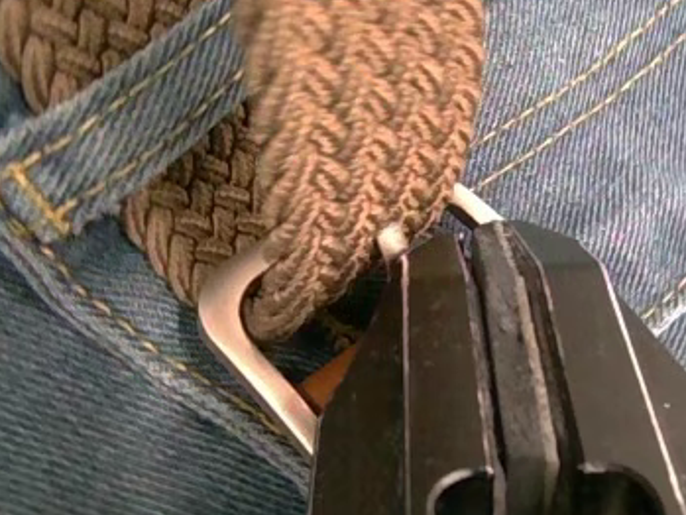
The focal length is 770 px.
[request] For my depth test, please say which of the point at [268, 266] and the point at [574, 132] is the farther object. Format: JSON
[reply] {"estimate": "point at [574, 132]"}
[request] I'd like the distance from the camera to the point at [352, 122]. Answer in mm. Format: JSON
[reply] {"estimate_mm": 84}
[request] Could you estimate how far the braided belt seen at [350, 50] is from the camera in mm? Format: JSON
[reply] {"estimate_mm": 80}
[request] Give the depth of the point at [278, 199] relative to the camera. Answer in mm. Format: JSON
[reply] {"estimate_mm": 86}
